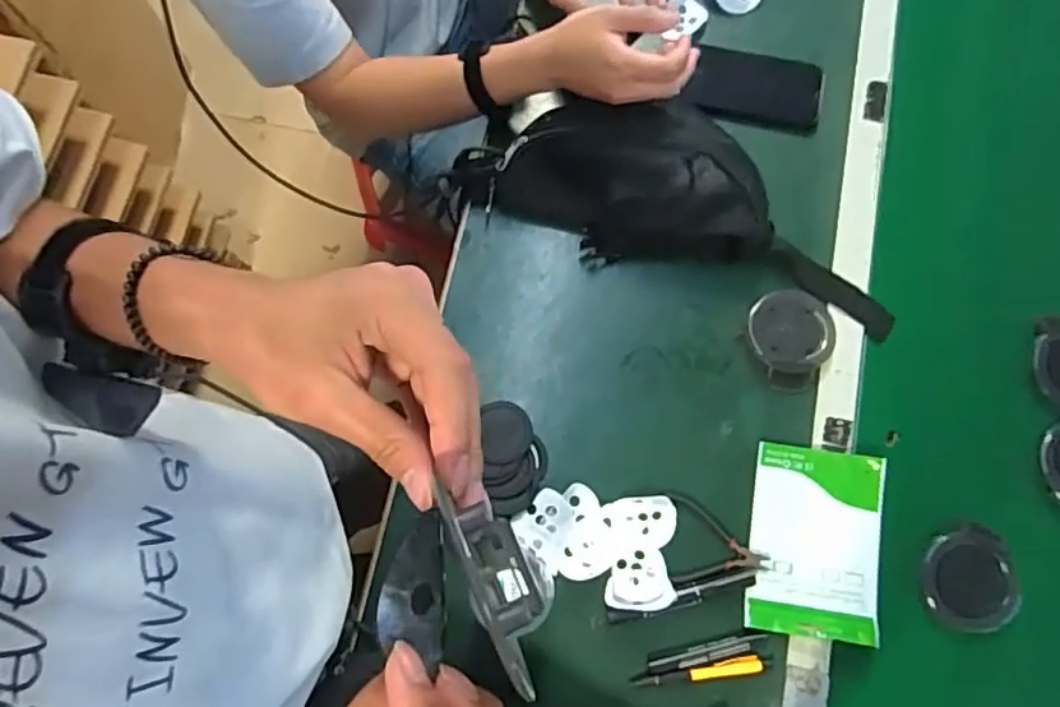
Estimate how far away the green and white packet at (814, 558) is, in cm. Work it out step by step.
Edges: (814, 447), (814, 638)
True span across the view ≈ 18.1 cm
Span in pixels = 638 − 447 = 191 px
Focal length ≈ 710 px
Distance = focal length × true span / span in pixels = 710 × 18.1 / 191 = 67.3 cm
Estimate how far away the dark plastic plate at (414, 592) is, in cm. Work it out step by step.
Edges: (428, 512), (428, 670)
True span across the view ≈ 5.5 cm
Span in pixels = 670 − 512 = 158 px
Distance = focal length × true span / span in pixels = 710 × 5.5 / 158 = 24.7 cm
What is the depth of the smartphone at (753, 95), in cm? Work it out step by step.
Edges: (688, 81), (820, 104)
True span across the view ≈ 15.1 cm
Span in pixels = √((820 − 688)² + (104 − 81)²) = 134 px
Distance = focal length × true span / span in pixels = 710 × 15.1 / 134 = 80.0 cm
